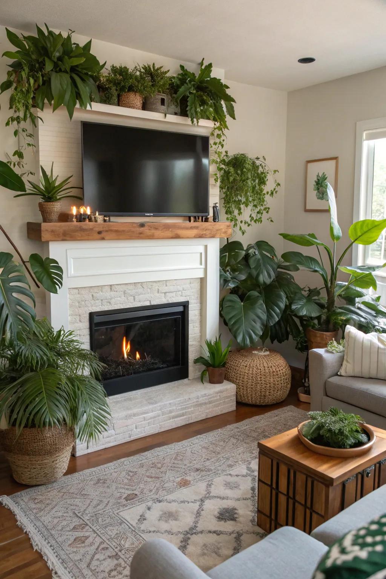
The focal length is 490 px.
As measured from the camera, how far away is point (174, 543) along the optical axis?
2.22 meters

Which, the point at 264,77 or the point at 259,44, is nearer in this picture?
the point at 259,44

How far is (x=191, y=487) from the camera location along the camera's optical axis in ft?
8.89

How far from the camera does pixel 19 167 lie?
321 centimetres

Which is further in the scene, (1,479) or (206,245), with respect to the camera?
(206,245)

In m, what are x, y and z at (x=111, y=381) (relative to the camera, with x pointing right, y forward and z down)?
(-0.59, 3.55, 0.66)

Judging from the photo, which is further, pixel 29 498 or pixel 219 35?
pixel 219 35

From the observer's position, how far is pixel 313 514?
6.85ft

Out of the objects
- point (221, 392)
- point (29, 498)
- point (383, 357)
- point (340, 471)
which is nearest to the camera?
point (340, 471)

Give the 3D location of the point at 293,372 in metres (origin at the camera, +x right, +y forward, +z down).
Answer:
(0.96, 4.73, 0.80)

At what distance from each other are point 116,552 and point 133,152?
2.53 m

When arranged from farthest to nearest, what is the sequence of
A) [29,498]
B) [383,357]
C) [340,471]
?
1. [383,357]
2. [29,498]
3. [340,471]

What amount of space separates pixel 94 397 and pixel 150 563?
60.3 inches

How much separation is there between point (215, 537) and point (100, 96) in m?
2.84

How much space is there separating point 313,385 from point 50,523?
186cm

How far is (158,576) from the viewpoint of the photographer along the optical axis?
3.83ft

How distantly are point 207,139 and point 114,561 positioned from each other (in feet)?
9.76

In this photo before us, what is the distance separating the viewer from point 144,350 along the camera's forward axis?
3.81 meters

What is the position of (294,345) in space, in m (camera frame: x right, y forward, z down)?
(1.00, 4.86, 0.56)

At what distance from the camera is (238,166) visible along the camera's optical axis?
13.7 ft

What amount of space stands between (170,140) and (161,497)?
247 cm

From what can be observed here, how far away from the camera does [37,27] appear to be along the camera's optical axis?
2893 millimetres

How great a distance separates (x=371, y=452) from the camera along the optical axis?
2.21 m
